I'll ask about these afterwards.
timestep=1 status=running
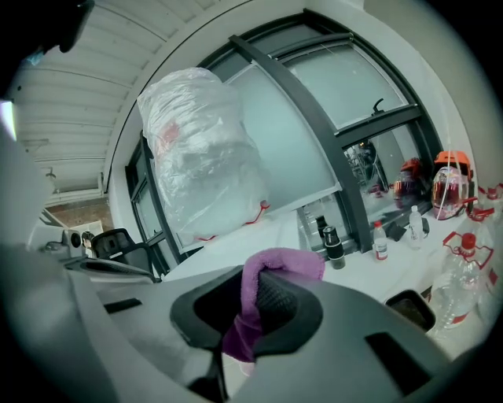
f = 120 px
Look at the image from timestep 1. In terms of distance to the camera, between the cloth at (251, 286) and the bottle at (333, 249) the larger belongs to the bottle.
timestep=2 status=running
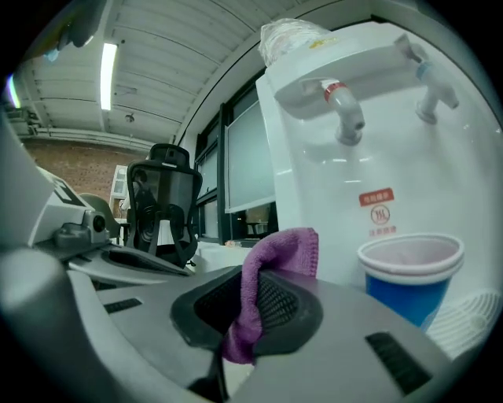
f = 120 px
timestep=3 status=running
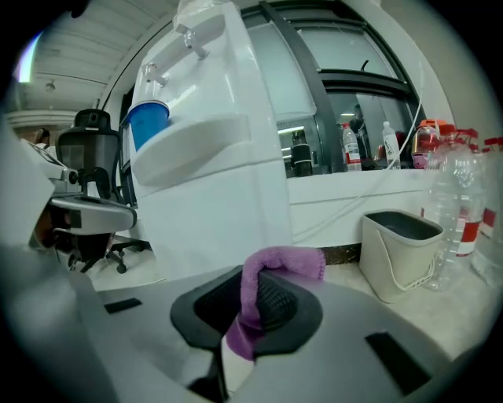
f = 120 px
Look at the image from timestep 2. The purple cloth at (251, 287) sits 8.5 centimeters from the camera.
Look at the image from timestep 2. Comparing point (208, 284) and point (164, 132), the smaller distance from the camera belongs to point (208, 284).
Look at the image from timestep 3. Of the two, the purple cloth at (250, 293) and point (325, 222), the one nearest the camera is the purple cloth at (250, 293).
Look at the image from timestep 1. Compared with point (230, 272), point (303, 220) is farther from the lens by 73.0 centimeters.
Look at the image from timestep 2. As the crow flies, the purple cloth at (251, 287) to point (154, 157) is 92.6 centimeters.
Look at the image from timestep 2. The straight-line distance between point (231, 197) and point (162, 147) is 82.9 centimeters.
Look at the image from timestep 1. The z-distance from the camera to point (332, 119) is 51.8 centimeters.
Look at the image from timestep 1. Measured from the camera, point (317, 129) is 55.5 centimeters away.
